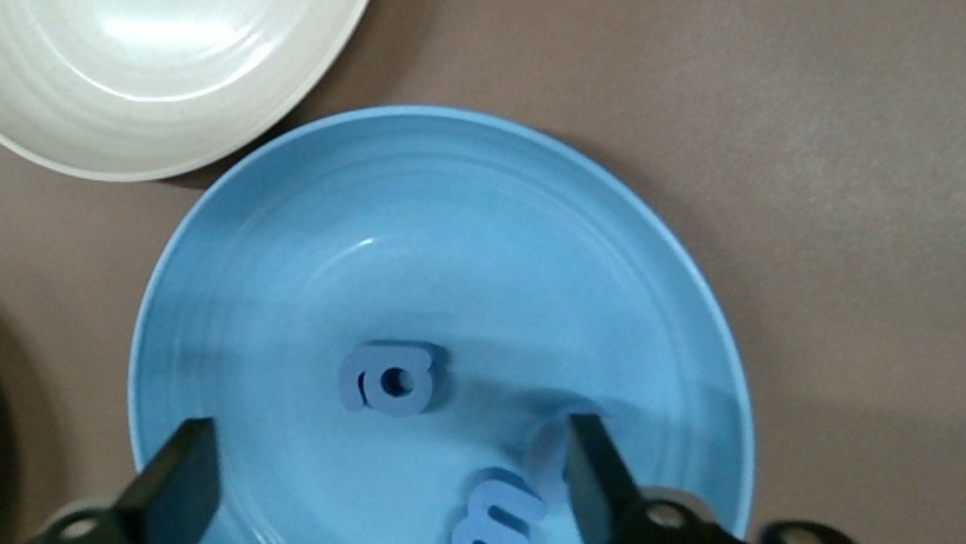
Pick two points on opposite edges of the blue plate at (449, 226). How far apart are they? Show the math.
Real size ≈ 19.3 cm
Edge pixels: (130, 349), (736, 349)
Size in pixels = 736 − 130 = 606 px
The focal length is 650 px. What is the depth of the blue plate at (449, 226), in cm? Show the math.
Distance = focal length × real size / size in pixels = 650 × 19.3 / 606 = 20.7 cm
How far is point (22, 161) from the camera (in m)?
0.26
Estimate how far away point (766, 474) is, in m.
0.20
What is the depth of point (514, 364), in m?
0.21
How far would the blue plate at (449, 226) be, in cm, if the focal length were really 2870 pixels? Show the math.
Distance = focal length × real size / size in pixels = 2870 × 19.3 / 606 = 91.4 cm
